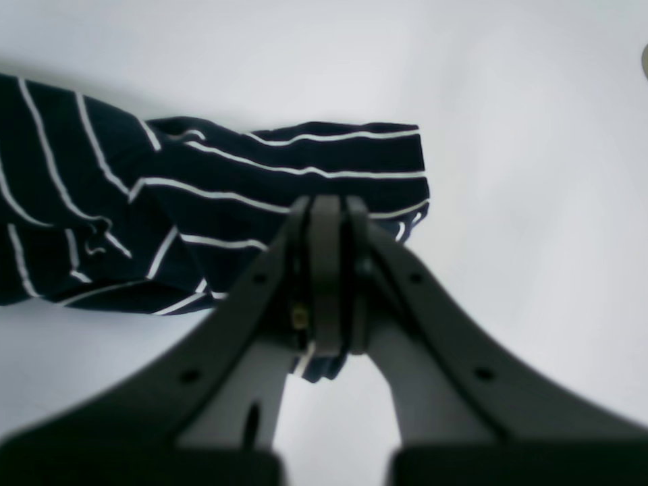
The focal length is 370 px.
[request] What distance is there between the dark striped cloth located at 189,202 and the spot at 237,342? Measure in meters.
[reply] It comes to 0.172 m.
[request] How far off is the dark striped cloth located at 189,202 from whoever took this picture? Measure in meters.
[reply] Maybe 0.221 m.
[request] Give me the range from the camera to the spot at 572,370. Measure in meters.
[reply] The depth is 0.240 m.
